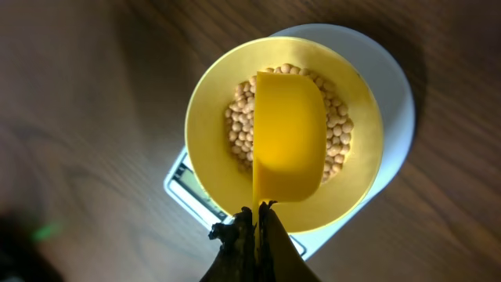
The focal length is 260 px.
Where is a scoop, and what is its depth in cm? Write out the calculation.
Position in the image: (290, 112)
Endpoints: (288, 201), (291, 74)
Size in the image = √((291 − 288)² + (201 − 74)²) = 127 px
Real size ≈ 5.5 cm
Distance from the camera = focal length × real size / size in the image = 260 × 5.5 / 127 = 11.3 cm
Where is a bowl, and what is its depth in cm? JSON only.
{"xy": [305, 215], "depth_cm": 16.6}
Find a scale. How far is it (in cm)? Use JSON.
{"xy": [378, 67], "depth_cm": 16.8}
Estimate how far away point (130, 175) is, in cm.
29.2
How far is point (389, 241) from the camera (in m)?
0.22
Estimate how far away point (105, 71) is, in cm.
27.8
